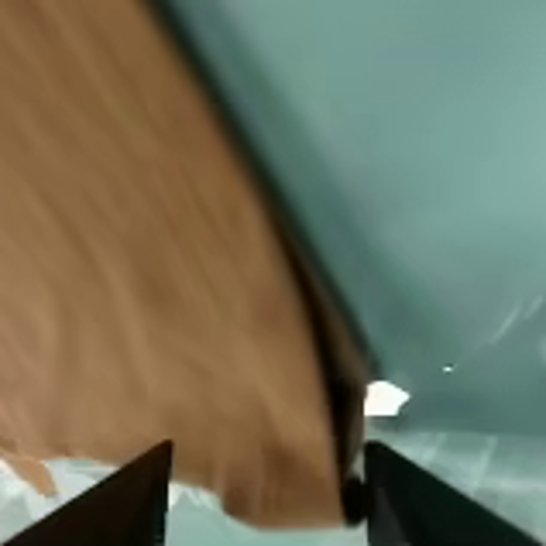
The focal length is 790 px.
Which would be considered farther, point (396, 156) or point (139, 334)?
point (139, 334)

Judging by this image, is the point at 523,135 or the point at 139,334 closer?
the point at 523,135

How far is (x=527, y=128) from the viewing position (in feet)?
0.39

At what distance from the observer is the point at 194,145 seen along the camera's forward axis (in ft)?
0.50

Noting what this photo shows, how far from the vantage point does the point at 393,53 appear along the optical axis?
123 mm

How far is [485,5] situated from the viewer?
11.1 cm

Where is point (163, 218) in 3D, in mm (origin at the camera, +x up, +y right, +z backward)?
(12, -23, -167)

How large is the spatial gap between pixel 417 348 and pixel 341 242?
27 millimetres

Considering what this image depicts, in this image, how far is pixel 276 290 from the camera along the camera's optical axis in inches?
6.39

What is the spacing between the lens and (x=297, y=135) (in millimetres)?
145

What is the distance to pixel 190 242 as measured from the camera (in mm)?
167

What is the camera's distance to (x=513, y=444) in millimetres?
160

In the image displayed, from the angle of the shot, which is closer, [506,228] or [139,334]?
[506,228]

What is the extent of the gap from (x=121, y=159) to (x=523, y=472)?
10.6cm

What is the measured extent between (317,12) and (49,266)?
0.337 ft

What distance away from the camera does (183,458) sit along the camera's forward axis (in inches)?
8.72

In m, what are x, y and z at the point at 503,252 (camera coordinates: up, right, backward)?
(0.003, 0.039, -0.134)

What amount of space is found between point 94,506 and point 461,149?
0.305ft

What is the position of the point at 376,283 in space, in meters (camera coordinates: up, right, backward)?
(-0.002, 0.020, -0.156)
